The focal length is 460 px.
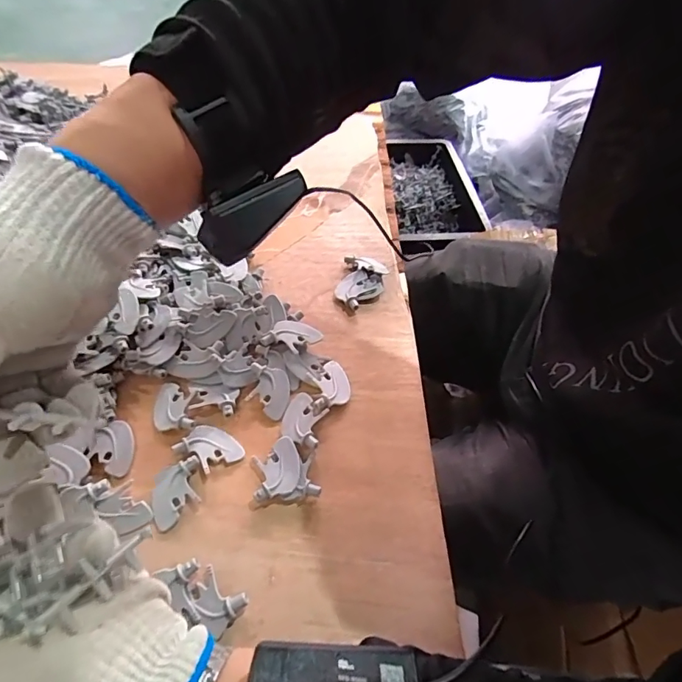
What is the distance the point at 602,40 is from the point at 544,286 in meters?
0.295

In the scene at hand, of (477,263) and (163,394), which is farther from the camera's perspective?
(477,263)

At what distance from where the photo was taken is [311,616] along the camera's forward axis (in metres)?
0.280

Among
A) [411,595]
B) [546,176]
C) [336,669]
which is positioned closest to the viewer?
[336,669]

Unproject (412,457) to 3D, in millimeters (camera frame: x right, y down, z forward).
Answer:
(55, 89, 347)

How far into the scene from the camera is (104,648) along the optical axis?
20.3 cm

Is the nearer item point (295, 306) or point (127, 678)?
point (127, 678)

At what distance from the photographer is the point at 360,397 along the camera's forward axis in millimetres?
375

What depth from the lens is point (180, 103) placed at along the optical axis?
227mm

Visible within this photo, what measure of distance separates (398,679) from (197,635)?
0.108 meters

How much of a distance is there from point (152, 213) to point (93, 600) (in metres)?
0.192

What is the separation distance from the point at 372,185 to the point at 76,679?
52.3 cm

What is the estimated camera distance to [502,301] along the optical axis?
1.714 ft

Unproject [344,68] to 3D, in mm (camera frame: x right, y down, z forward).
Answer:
(2, -154, 258)

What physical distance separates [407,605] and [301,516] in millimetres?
87

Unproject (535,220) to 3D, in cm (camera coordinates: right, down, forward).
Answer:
(53.2, -33.0, 125.0)

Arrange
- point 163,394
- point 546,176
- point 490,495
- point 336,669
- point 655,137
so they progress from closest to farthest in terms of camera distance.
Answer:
point 336,669 < point 655,137 < point 163,394 < point 490,495 < point 546,176

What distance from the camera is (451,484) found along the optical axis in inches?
16.15

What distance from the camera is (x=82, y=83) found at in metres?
0.688

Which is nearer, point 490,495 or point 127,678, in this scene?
point 127,678

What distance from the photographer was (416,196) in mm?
1134

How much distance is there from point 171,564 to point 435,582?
0.170 metres

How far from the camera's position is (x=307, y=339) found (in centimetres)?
39.2
